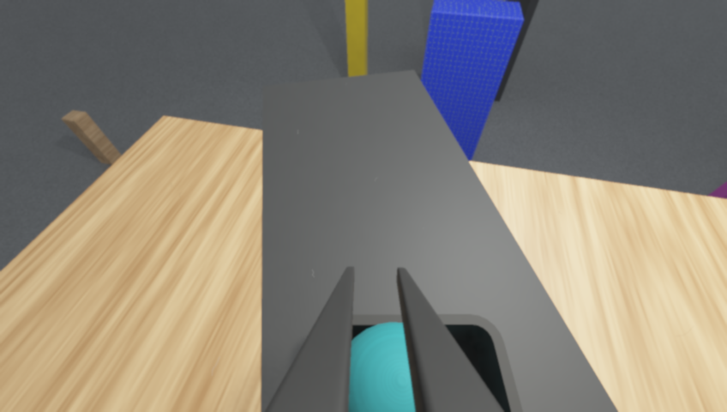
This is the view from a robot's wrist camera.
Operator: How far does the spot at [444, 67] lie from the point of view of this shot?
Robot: 1.266 m
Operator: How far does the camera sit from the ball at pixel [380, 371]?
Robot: 0.135 m
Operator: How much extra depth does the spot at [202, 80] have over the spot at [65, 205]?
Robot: 0.684 m
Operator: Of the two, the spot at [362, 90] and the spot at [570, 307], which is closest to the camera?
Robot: the spot at [570, 307]
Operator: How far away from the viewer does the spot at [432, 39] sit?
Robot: 1.193 m
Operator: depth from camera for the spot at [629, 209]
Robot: 0.278 m
